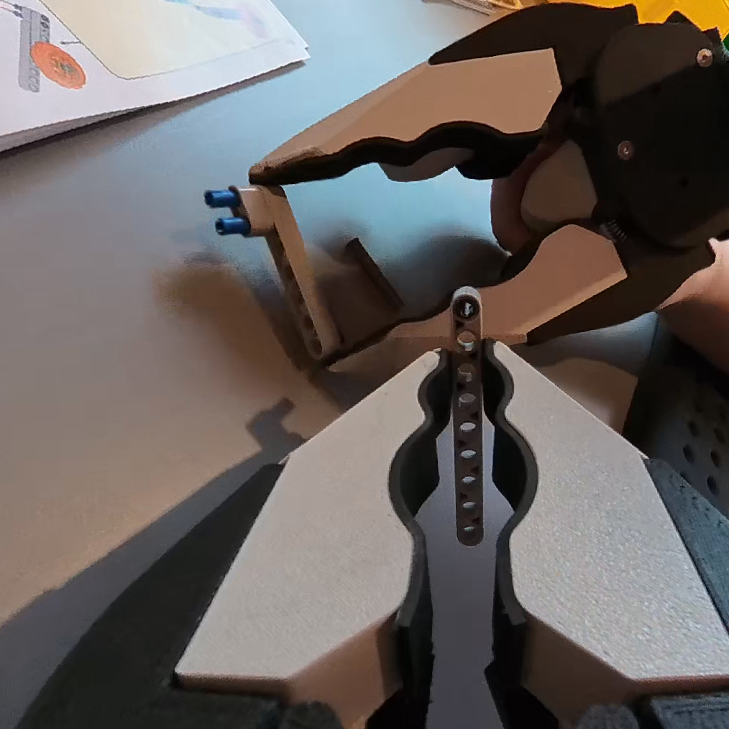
the spot at pixel (98,656) camera range: 2.8 inches
camera depth of the black pin at (465,308): 5.5 inches
the spot at pixel (561,295)–the spot at pixel (98,656) distance: 6.1 inches
depth at the grey holed beam at (468,461): 5.8 inches
the spot at pixel (322,394) depth from viewpoint: 7.6 inches
the spot at pixel (561,295) distance from lens: 7.1 inches
